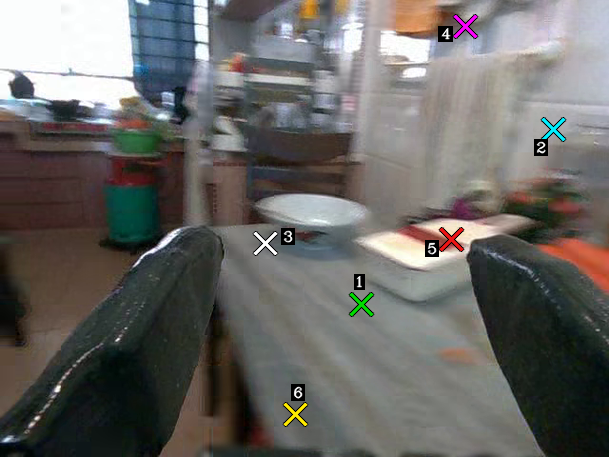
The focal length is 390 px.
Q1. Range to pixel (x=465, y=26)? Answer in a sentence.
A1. The range from the camera to pixel (x=465, y=26) is 99.1 cm.

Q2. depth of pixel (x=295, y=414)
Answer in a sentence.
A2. Looking through the camera, pixel (x=295, y=414) is about 28.1 cm away.

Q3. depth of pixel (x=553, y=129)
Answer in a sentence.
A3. The z-distance from the camera to pixel (x=553, y=129) is 78.9 cm.

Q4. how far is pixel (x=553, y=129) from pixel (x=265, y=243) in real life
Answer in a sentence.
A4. The distance separating pixel (x=265, y=243) and pixel (x=553, y=129) is roughly 64.3 cm.

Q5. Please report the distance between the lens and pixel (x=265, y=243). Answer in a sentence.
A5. The camera sees pixel (x=265, y=243) at a depth of 59.5 cm.

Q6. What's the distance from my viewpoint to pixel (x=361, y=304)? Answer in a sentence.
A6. The estimated depth of pixel (x=361, y=304) from the camera is 43.8 cm.

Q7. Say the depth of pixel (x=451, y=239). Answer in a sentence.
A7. Looking through the camera, pixel (x=451, y=239) is about 48.9 cm away.

